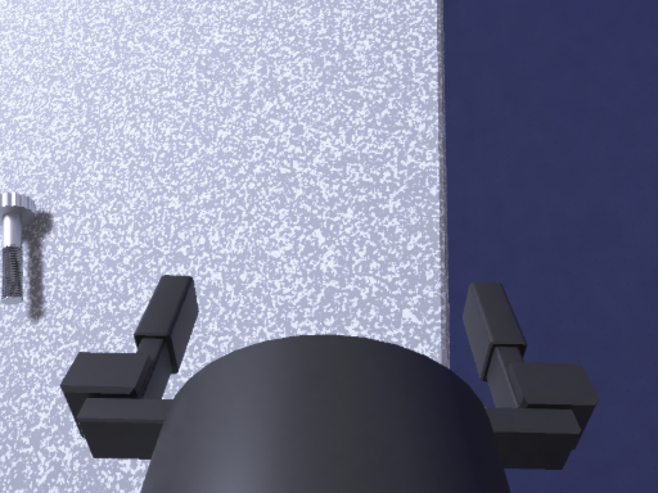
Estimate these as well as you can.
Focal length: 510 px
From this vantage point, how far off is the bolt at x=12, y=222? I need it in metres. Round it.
0.29 m
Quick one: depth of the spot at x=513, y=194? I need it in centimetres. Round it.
99 cm
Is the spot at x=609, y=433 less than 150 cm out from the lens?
yes
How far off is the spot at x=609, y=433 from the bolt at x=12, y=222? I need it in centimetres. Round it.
87 cm
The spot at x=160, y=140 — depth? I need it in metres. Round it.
0.30 m
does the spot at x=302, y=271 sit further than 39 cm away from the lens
no
